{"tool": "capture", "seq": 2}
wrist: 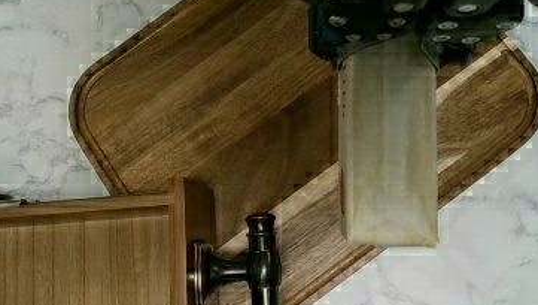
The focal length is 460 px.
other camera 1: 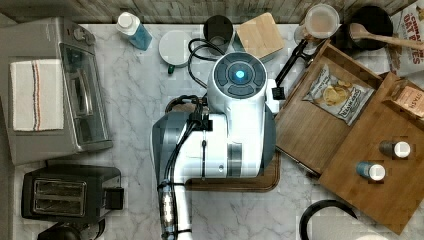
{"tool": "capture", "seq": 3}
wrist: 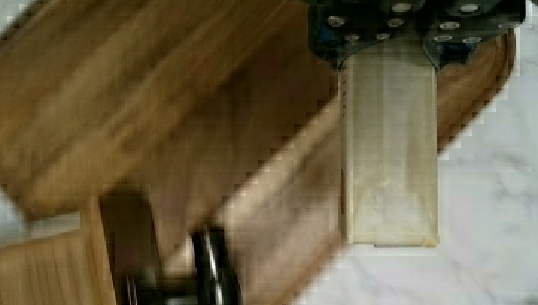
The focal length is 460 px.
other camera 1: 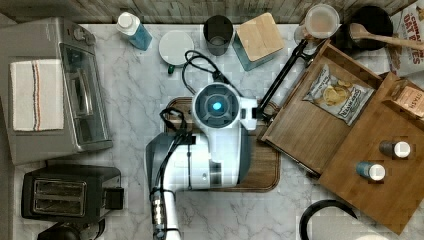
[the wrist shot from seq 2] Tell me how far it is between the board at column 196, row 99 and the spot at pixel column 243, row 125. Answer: 54mm
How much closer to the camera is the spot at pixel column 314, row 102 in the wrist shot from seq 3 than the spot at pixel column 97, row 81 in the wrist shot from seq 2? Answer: 104mm
